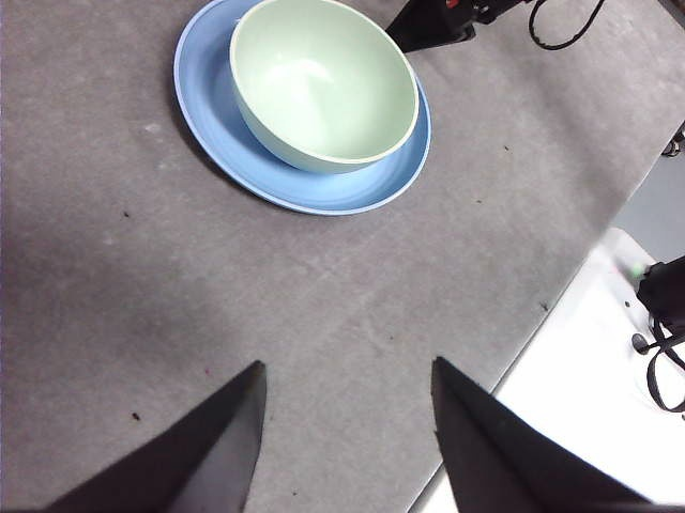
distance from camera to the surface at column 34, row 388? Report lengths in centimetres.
25.0 centimetres
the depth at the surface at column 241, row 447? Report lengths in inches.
3.9 inches
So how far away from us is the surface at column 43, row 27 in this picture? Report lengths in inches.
13.0 inches
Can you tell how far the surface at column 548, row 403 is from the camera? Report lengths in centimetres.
37.4 centimetres
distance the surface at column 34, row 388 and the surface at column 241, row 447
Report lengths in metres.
0.207 metres
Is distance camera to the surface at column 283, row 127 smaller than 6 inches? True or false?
false
